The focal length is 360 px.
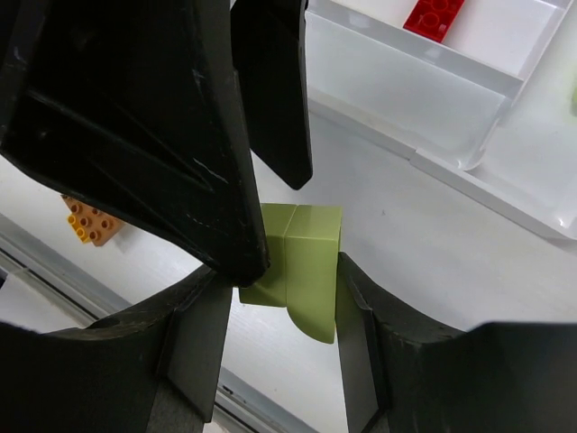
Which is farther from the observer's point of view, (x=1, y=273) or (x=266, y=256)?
(x=1, y=273)

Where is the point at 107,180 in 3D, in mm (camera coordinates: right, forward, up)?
(-54, 101, 10)

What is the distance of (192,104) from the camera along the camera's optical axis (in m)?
0.085

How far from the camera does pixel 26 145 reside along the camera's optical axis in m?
0.091

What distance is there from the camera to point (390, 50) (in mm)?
303

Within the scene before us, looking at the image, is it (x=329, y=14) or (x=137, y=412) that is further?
(x=329, y=14)

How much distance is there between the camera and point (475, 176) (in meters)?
0.288

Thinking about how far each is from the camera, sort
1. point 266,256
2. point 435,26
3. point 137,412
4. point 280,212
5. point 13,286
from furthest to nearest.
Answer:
point 13,286
point 435,26
point 280,212
point 266,256
point 137,412

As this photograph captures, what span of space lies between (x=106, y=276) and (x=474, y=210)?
0.350 metres

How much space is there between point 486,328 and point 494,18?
338 mm

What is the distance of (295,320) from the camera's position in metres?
0.139

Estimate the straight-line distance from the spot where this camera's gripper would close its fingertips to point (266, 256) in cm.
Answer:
3.6

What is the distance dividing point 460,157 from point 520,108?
0.061 meters

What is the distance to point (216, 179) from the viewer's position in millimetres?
96

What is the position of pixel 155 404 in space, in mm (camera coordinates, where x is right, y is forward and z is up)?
(-28, 70, -38)

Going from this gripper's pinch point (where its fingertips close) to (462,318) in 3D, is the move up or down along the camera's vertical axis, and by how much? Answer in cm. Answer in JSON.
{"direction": "down", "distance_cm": 6.7}

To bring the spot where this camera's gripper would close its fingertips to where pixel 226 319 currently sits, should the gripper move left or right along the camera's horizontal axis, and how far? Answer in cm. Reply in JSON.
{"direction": "left", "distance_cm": 2.0}

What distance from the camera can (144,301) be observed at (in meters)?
0.090

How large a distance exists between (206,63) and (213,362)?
0.087 m

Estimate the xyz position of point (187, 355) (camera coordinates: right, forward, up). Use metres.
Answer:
(-0.027, 0.086, -0.035)

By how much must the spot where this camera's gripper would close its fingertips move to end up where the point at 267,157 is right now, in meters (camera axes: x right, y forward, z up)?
(-0.008, 0.025, 0.047)

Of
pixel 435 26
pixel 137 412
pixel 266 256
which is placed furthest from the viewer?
pixel 435 26

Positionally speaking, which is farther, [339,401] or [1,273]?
[1,273]

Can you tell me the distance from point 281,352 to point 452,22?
305 millimetres

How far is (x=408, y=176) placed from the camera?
300 mm

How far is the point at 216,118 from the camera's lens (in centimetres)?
8.5

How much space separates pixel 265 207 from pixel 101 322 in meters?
0.085
